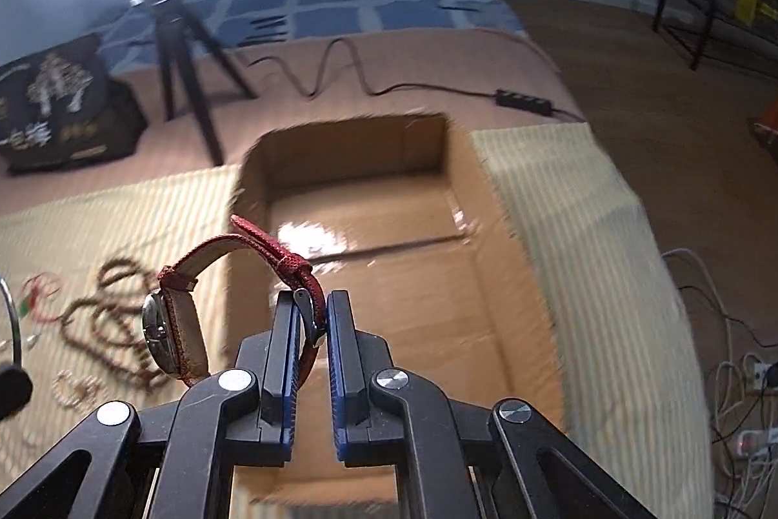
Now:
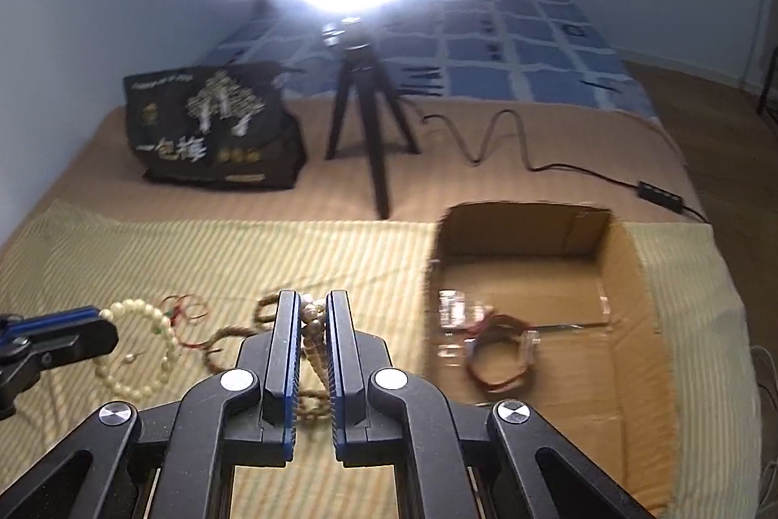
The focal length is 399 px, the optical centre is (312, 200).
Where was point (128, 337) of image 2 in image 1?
[0, 326]
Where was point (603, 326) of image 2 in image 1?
[459, 239]
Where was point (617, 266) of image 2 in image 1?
[461, 172]
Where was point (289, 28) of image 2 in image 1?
hidden
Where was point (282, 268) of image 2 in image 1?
[121, 231]
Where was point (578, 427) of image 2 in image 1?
[441, 351]
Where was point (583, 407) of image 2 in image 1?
[444, 329]
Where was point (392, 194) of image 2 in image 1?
[223, 140]
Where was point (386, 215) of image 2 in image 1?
[219, 162]
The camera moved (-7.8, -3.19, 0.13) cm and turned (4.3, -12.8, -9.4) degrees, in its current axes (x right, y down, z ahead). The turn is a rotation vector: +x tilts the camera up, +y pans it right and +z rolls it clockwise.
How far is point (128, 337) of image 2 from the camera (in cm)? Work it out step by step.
In image 1: (0, 326)
Lens distortion: too large to triangulate
Depth: about 34.7 cm
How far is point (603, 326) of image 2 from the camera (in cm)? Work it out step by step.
In image 1: (459, 239)
Lens distortion: too large to triangulate
Depth: about 25.5 cm
